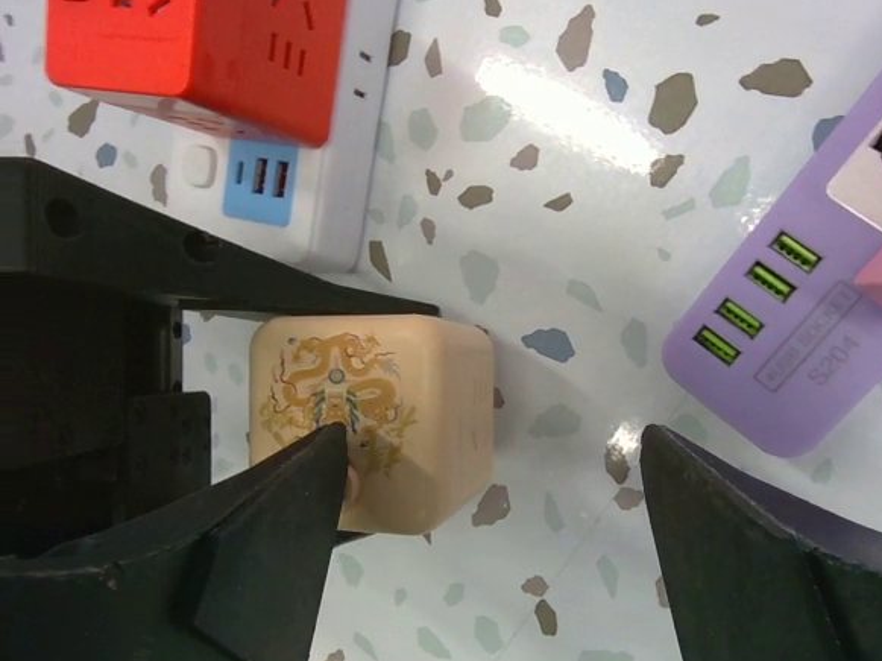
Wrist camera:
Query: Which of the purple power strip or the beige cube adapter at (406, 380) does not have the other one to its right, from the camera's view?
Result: the purple power strip
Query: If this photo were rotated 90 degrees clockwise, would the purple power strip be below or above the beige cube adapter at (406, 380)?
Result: below
